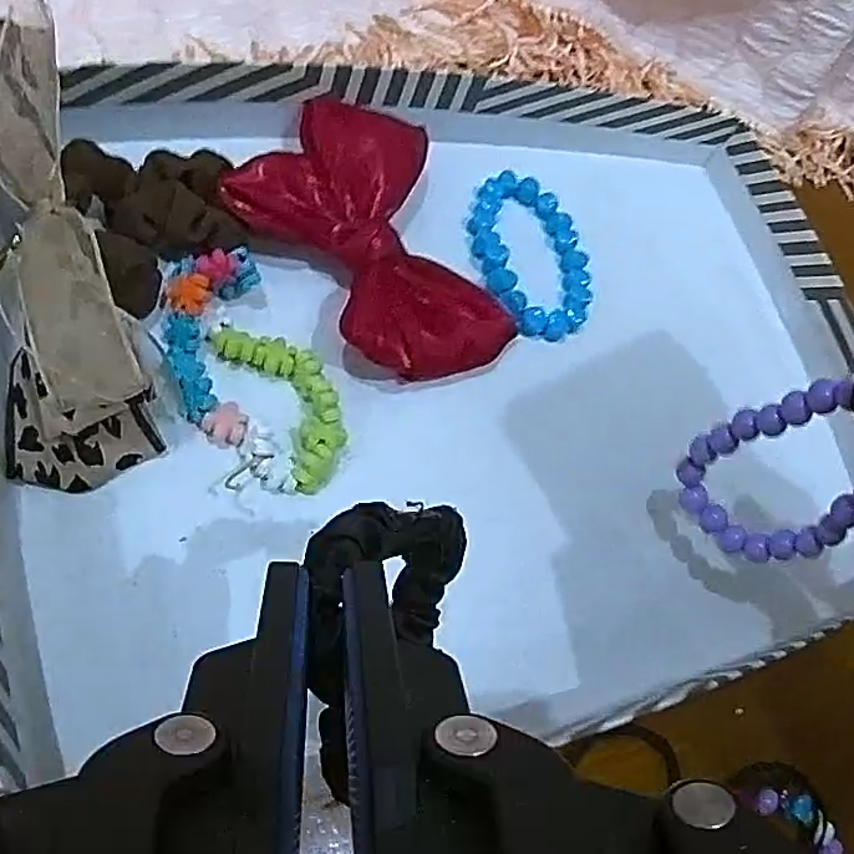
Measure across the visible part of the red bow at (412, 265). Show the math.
True span ≈ 10.0 cm
Edges: (300, 141), (495, 357)
Span in pixels = √((495 − 300)² + (357 − 141)²) = 291 px
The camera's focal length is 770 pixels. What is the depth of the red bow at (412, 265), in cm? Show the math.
Distance = focal length × true span ÷ span in pixels = 770 × 10.0 ÷ 291 = 26.5 cm
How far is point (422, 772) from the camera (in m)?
0.075
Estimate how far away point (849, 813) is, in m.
0.205
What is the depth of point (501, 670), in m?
0.207
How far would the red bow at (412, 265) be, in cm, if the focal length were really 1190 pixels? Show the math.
Distance = focal length × true span ÷ span in pixels = 1190 × 10.0 ÷ 291 = 40.9 cm
